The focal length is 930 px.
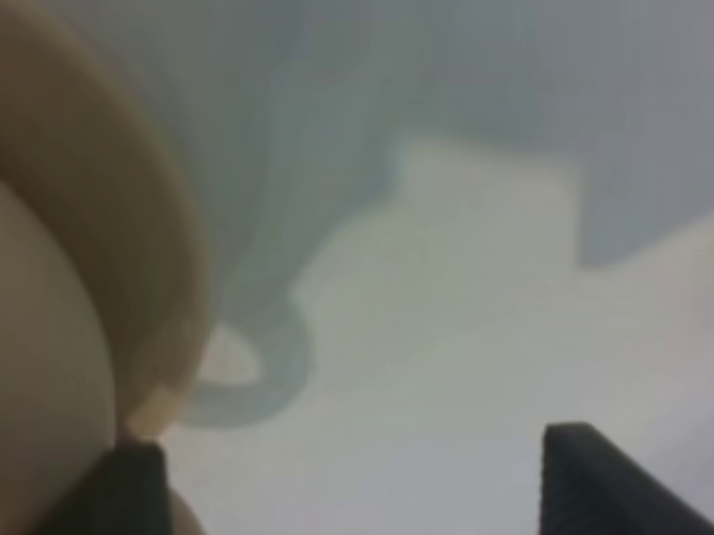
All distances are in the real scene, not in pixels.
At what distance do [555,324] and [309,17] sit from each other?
73 mm

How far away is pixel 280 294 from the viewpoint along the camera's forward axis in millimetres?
161

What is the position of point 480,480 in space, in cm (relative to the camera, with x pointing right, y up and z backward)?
(2.4, -4.2, -18.8)

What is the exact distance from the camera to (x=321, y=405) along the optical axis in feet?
0.575

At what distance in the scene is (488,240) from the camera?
0.532ft

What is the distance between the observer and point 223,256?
15.6cm

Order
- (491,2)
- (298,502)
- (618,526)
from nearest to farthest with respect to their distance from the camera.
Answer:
1. (618,526)
2. (491,2)
3. (298,502)

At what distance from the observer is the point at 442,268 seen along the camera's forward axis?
164 millimetres

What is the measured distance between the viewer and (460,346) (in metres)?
0.172

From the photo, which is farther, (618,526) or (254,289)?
(254,289)

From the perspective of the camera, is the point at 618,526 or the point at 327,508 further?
the point at 327,508

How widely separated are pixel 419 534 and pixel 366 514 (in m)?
0.013

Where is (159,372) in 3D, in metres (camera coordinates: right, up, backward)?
(-0.034, -0.018, -0.160)

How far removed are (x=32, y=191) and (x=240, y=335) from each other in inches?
1.78

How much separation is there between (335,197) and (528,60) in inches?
1.47

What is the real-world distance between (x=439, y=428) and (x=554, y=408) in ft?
0.073

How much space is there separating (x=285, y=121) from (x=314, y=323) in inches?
1.52

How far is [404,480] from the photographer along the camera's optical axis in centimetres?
18.7

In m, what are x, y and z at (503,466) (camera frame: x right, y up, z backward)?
(0.029, -0.039, -0.187)

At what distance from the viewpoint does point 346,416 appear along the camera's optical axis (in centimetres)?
17.7

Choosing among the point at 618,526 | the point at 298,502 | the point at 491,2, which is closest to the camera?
the point at 618,526

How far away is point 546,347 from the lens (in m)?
0.175

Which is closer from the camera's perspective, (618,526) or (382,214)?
(618,526)
